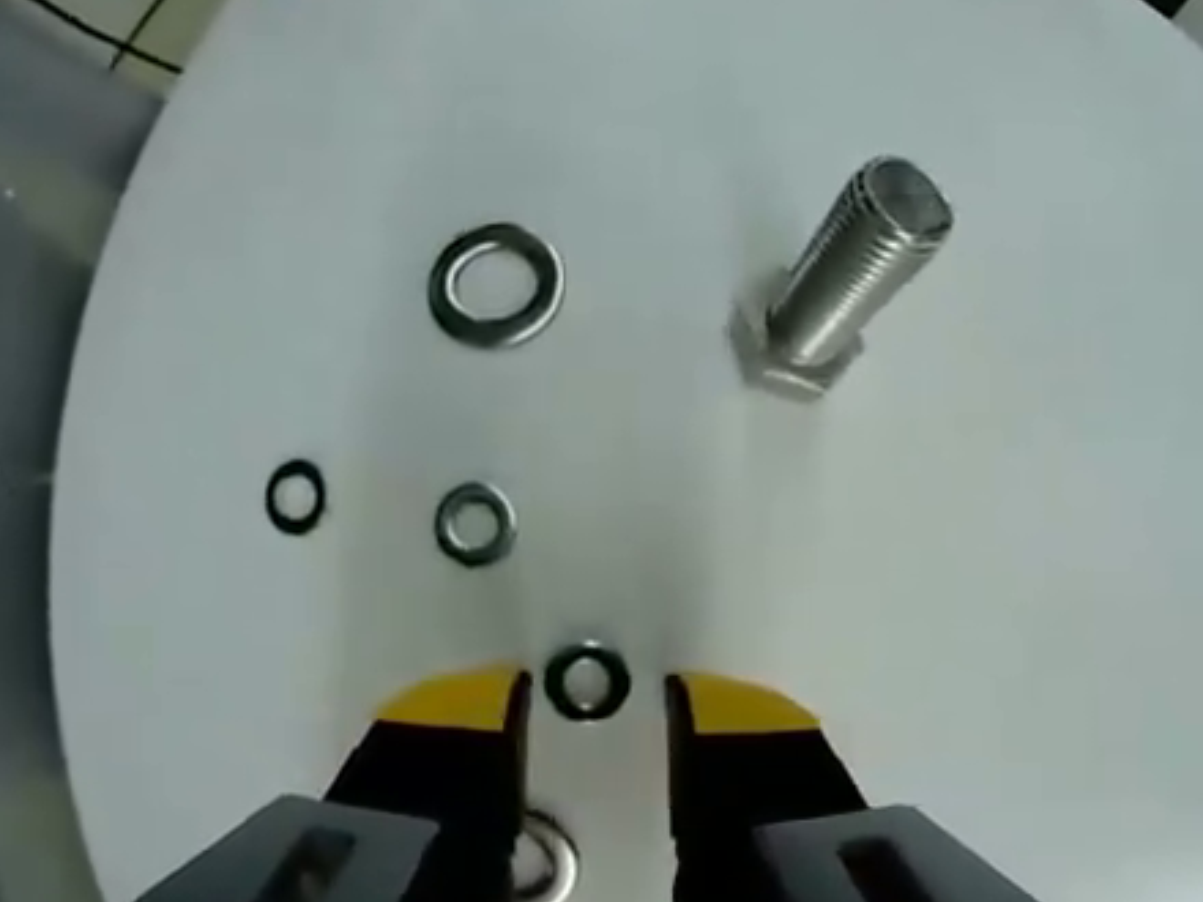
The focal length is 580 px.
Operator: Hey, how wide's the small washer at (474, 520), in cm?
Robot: approximately 1.9 centimeters
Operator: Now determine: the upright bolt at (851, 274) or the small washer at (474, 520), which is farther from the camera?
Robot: the small washer
